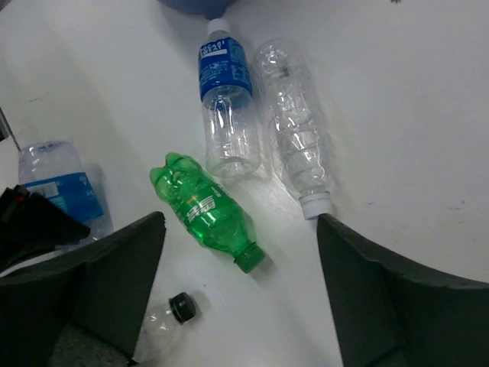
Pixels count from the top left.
Operator: If you spun the picture half a turn, which of the green plastic bottle at (211, 215) or the blue label at (223, 66) would sit higher in the frame?
Options: the blue label | the green plastic bottle
Robot: the green plastic bottle
Operator: If objects in the photo were listed from top to bottom, which of the blue label at (223, 66) or the green plastic bottle at (211, 215) would come earlier?
Options: the green plastic bottle | the blue label
Robot: the blue label
